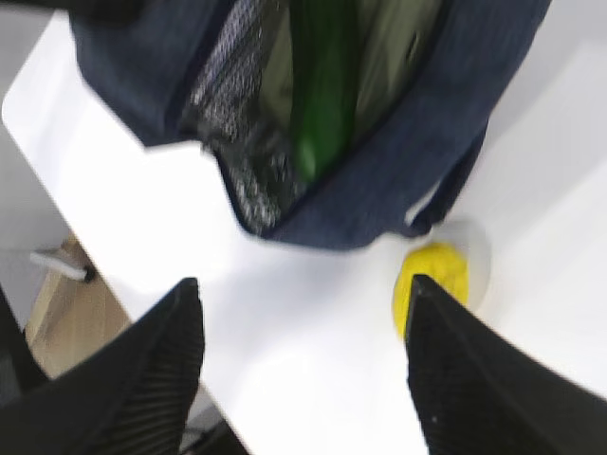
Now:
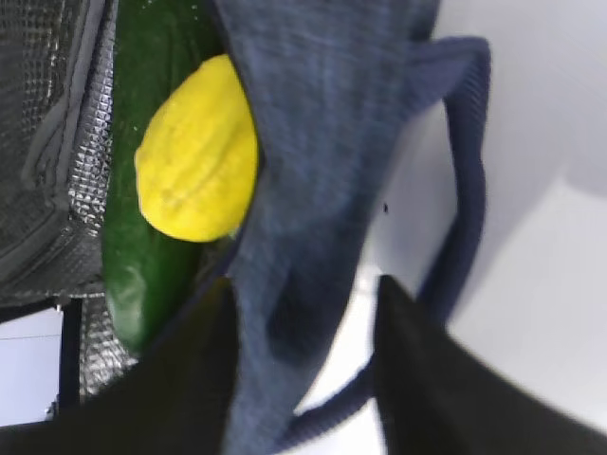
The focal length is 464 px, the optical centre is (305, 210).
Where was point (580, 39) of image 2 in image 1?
[497, 174]
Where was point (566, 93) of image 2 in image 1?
[487, 200]
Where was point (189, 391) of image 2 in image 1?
on the gripper
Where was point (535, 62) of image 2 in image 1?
[472, 179]
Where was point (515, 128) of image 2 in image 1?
[457, 212]
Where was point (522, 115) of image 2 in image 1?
[462, 205]
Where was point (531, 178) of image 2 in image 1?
[464, 241]
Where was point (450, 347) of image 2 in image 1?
on the gripper
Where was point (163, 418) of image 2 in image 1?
on the gripper
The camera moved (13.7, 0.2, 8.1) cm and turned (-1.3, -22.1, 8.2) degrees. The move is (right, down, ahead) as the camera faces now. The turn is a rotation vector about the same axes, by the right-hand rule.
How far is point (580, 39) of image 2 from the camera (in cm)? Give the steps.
Same point in image 1: (497, 174)
Lens distortion: small
With the camera's turn undone = (497, 174) rotated by (1.3, 22.1, -8.2) degrees = (751, 101)
Parallax in x = 751 − 580 = 171 px
Pixels from centre = 751 − 305 = 446 px
Depth = (focal length × move right − pixels from centre × move ahead) ÷ parallax = (464 × 13.7 − 446 × 8.1) ÷ 171 = (6356.8 − 3612.6) ÷ 171 = 2744.2 ÷ 171 = 16.0 cm
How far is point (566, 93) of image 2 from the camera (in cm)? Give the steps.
Same point in image 1: (487, 200)
Lens distortion: small
With the camera's turn undone = (487, 200) rotated by (1.3, 22.1, -8.2) degrees = (740, 136)
Parallax in x = 740 − 566 = 174 px
Pixels from centre = 740 − 305 = 435 px
Depth = (focal length × move right − pixels from centre × move ahead) ÷ parallax = (464 × 13.7 − 435 × 8.1) ÷ 174 = (6356.8 − 3523.5) ÷ 174 = 2833.3 ÷ 174 = 16.3 cm
